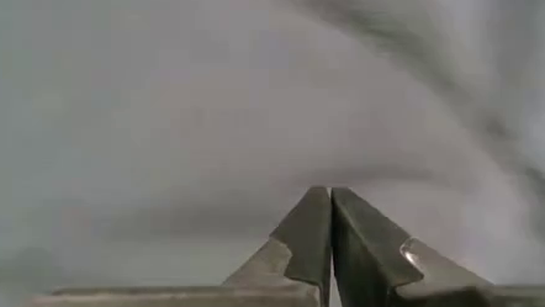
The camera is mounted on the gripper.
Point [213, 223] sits 19.4 cm from the camera.
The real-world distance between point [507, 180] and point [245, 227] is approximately 17.9 cm.
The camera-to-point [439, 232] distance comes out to 23.8 cm.
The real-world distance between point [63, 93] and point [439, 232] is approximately 21.4 cm.
